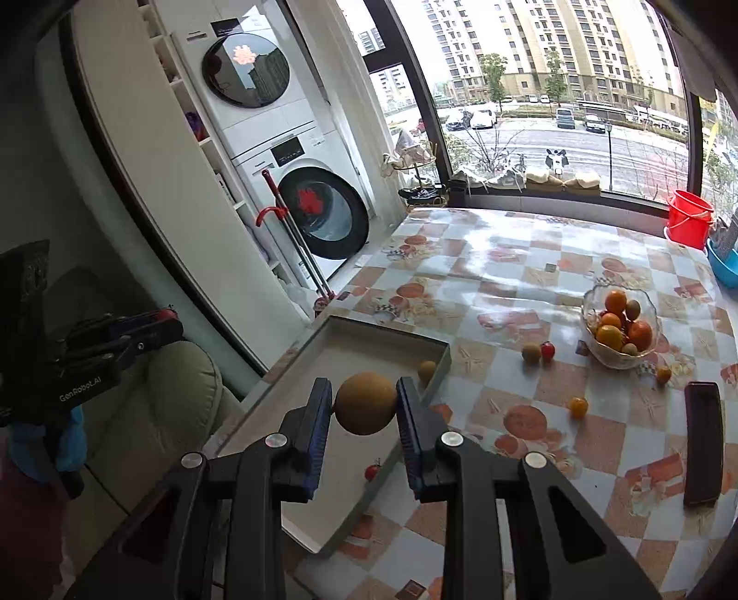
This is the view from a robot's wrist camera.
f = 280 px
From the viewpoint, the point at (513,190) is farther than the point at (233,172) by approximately 31.0 cm.
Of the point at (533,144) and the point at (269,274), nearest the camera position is the point at (269,274).
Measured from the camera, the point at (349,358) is 42.8 cm away.
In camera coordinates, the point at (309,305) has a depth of 129.6 cm.
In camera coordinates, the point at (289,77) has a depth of 108.6 cm.
